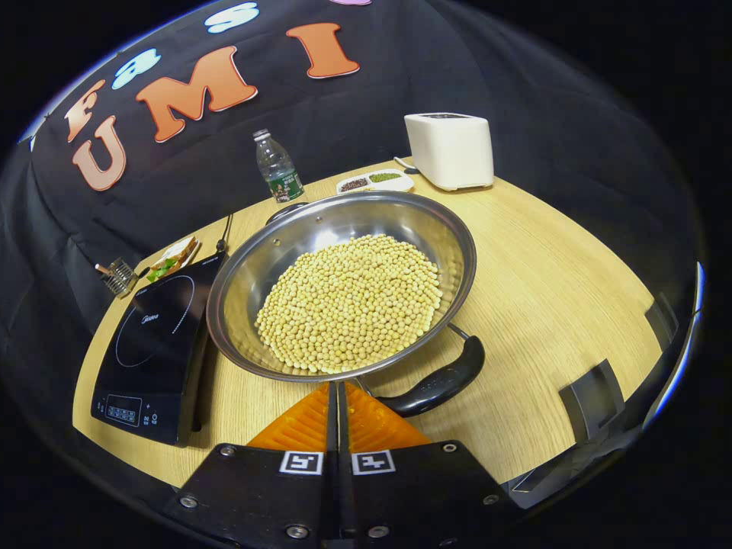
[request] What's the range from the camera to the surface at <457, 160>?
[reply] 356 millimeters
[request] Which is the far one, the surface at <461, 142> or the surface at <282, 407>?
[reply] the surface at <461, 142>
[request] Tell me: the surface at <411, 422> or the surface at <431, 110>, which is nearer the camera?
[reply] the surface at <411, 422>
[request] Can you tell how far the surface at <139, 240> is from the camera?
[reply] 624 millimeters
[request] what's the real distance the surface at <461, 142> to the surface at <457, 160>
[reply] 38 millimeters
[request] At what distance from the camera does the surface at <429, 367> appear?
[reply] 175 millimeters
